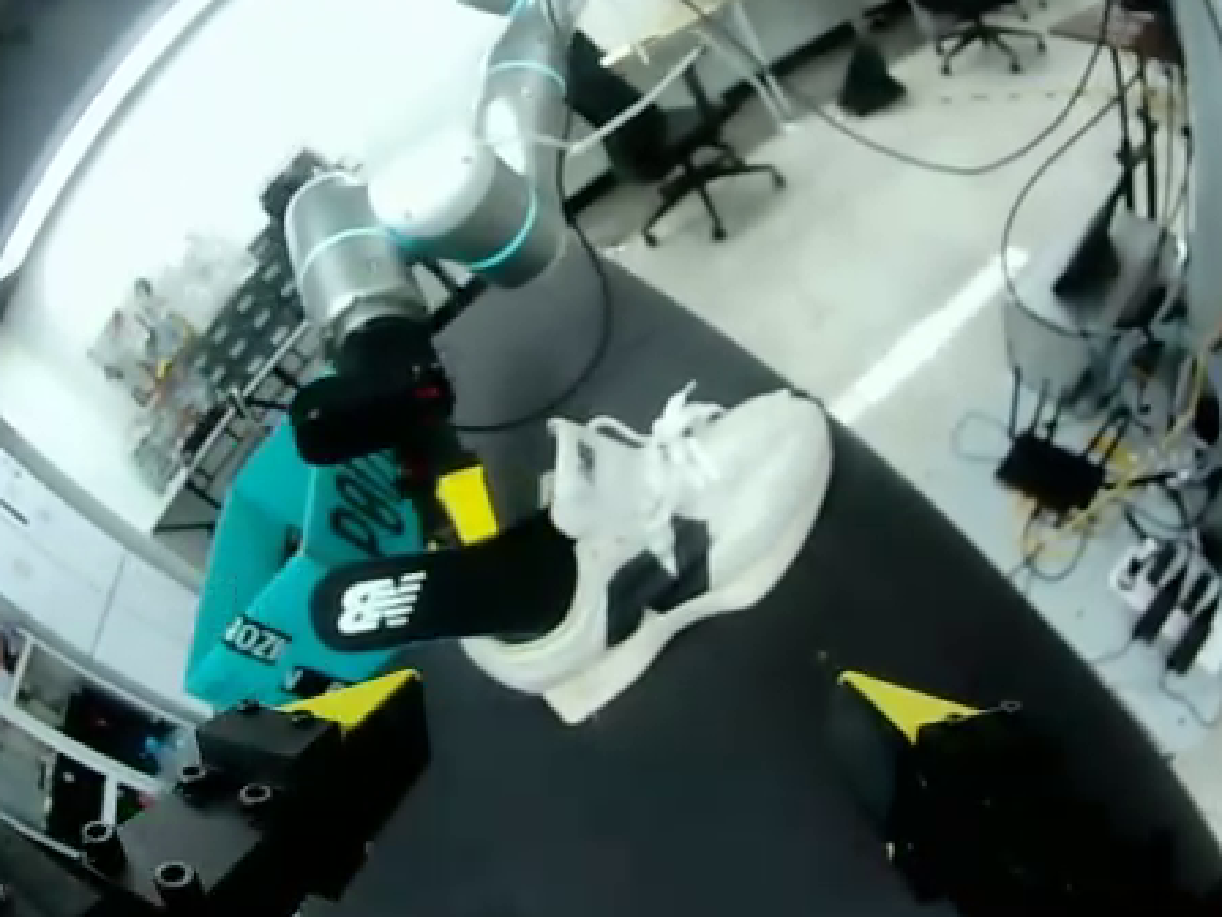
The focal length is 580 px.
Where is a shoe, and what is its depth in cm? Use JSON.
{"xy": [688, 517], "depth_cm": 35.2}
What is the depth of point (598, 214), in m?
3.05
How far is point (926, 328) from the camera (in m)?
1.38
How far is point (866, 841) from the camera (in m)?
0.24
